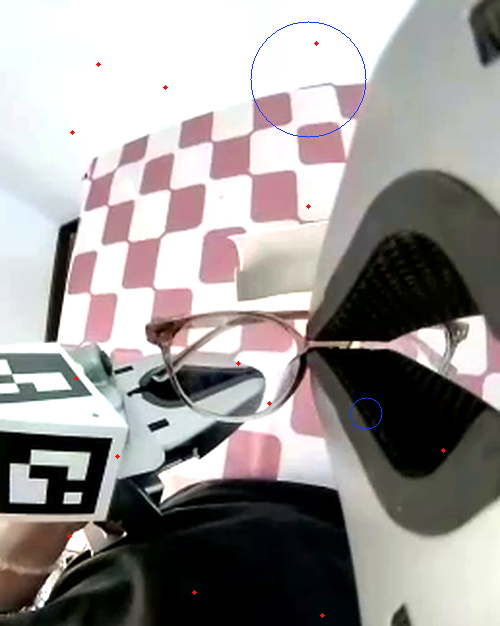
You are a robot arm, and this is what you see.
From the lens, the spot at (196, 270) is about 41.2 cm away.
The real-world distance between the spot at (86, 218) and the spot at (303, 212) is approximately 41.1 cm.
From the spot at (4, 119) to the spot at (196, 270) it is 116.2 cm.
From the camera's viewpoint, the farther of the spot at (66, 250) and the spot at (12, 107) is the spot at (66, 250).
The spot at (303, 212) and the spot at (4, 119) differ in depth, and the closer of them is the spot at (303, 212).
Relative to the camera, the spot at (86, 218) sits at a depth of 51.3 cm.
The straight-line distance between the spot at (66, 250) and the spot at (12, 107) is 91.7 cm.
